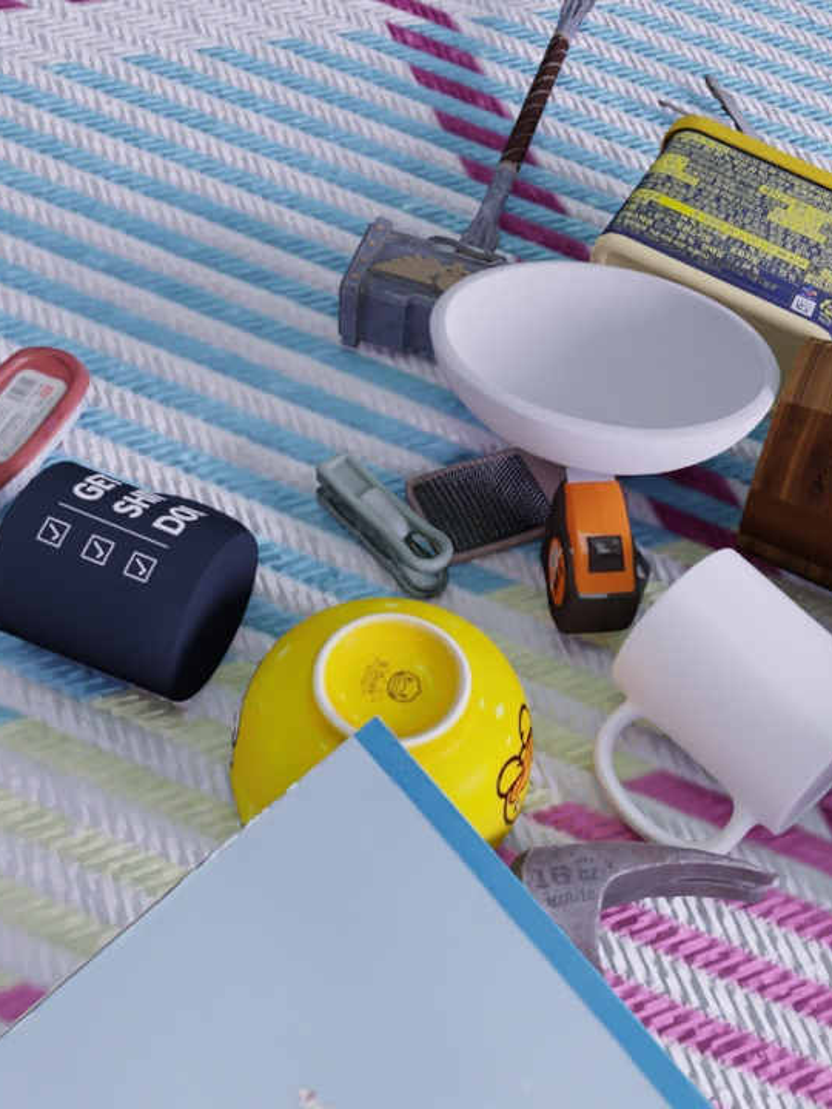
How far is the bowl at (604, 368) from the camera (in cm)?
60.8
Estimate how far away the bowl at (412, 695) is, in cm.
53.4
